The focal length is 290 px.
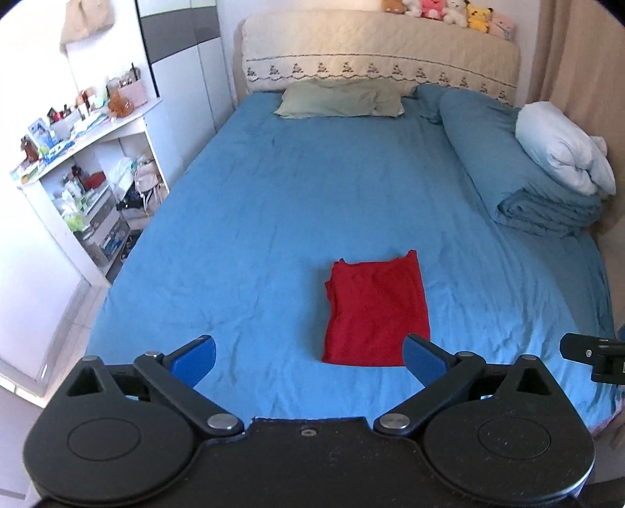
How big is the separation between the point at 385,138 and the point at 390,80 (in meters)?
0.597

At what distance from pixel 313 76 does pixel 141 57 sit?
1.036 metres

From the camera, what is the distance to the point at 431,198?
87.1 centimetres

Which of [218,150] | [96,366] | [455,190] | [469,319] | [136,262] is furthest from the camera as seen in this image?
[218,150]

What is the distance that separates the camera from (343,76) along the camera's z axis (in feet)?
4.753

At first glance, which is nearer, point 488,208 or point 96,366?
point 96,366

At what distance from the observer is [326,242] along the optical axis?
0.768 meters

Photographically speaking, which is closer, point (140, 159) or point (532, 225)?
point (532, 225)

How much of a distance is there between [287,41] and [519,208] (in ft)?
5.039

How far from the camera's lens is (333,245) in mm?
761

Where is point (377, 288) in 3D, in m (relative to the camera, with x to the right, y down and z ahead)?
(0.151, 0.042, 0.659)

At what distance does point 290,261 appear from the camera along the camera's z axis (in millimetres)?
734

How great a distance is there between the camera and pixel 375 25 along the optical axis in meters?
1.186

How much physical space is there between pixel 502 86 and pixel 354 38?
965 mm

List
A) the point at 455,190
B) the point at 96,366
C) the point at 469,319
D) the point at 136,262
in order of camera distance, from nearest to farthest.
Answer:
the point at 96,366, the point at 469,319, the point at 136,262, the point at 455,190

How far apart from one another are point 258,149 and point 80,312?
116.2cm

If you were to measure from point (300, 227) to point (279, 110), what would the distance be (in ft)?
2.876

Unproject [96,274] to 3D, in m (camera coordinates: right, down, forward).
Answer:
(-1.025, 0.019, 1.097)

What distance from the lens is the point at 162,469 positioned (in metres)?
0.041

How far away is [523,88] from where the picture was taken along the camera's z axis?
109.7 centimetres

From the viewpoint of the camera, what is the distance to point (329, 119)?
4.213ft

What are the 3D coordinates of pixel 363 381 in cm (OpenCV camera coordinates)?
(9.7, 21.4, 52.3)
